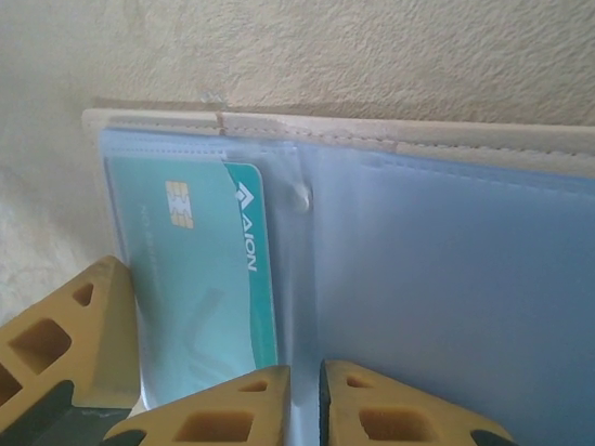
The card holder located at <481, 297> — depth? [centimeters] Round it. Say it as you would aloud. seven centimetres
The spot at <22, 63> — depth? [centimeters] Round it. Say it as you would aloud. fifteen centimetres
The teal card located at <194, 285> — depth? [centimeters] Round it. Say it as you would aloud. eleven centimetres
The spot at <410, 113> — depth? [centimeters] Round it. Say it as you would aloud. seven centimetres
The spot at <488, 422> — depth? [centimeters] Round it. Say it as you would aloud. seven centimetres
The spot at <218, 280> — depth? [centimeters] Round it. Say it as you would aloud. eleven centimetres
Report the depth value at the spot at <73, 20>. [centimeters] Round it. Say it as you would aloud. twelve centimetres
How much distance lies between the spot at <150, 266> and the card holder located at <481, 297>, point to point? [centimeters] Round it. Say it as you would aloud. nine centimetres
